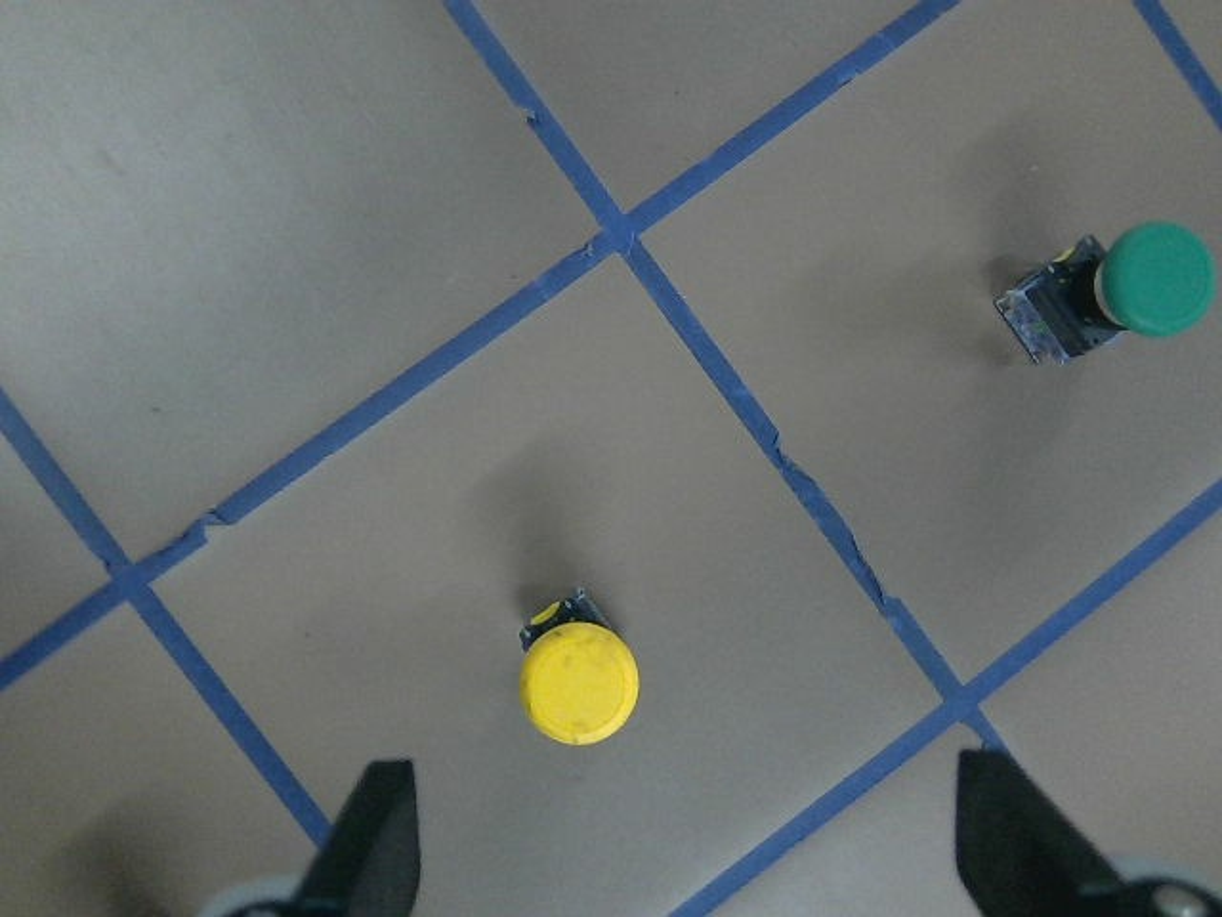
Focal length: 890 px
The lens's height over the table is 14.2 inches.
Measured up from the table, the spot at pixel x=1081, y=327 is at 1.3 inches.
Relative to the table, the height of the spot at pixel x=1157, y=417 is 0.0 inches.
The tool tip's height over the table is 7.9 inches.
